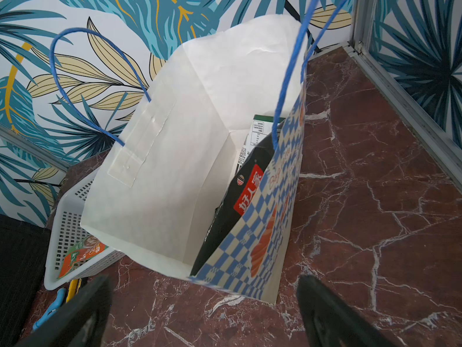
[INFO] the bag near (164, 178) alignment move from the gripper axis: 6.8 cm to the left and 6.9 cm down
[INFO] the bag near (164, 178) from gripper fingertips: 24.9 cm
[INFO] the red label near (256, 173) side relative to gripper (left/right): Right
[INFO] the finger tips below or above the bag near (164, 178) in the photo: Below
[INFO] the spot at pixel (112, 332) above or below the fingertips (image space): Below
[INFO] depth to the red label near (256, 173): 18.5 cm
